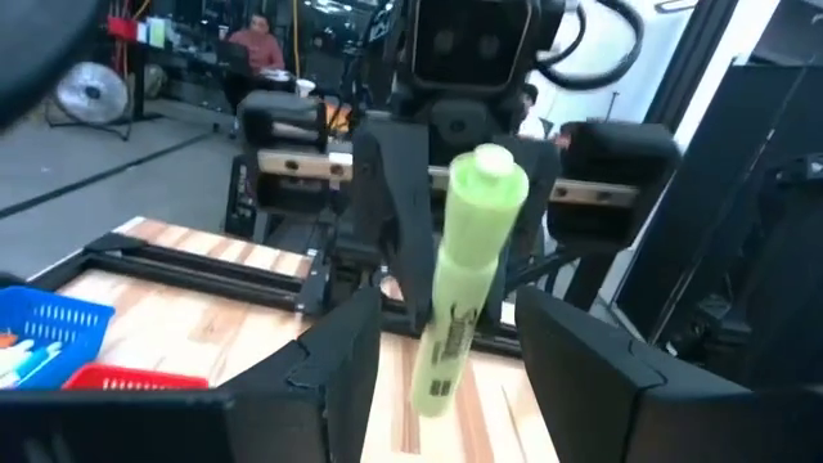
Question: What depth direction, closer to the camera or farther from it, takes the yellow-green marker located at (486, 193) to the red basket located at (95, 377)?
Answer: Farther

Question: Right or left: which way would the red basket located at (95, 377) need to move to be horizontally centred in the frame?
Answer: Right

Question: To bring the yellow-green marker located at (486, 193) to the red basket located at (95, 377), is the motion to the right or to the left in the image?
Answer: Left

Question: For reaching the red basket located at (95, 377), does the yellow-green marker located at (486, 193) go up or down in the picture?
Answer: Down

